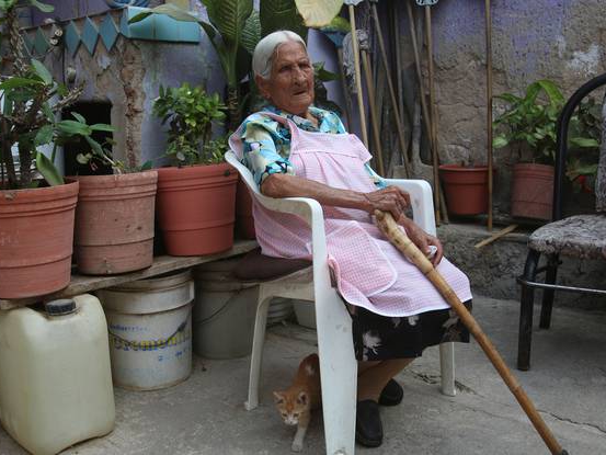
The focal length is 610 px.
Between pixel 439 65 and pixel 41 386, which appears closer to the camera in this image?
pixel 41 386

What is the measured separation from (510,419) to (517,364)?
1.37 ft

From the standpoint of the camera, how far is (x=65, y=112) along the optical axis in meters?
3.15

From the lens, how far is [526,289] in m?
2.36

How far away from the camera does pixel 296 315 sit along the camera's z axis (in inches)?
121

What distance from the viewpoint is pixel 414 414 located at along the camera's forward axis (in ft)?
7.03

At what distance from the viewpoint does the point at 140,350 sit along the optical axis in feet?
7.65

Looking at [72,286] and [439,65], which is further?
[439,65]

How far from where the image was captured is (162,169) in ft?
7.61

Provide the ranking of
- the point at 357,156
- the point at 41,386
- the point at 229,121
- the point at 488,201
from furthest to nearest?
the point at 488,201 > the point at 229,121 > the point at 357,156 > the point at 41,386

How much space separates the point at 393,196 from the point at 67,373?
3.78ft

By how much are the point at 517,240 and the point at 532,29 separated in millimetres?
1162

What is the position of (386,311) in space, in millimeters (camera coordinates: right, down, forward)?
(236, 239, 1736)

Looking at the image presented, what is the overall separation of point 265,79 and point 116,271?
0.85m

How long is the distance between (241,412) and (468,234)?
5.83 feet

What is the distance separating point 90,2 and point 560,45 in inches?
107

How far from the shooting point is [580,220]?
258cm

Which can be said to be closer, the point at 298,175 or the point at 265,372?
the point at 298,175

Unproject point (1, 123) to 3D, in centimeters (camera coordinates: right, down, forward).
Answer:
(-91, -32, 186)

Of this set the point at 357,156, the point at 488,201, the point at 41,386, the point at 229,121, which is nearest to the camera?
the point at 41,386

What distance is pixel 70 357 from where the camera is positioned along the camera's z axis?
1.89 meters

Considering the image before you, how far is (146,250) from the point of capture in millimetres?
2199

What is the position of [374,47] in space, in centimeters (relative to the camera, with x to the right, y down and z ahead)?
(44, -111, 380)
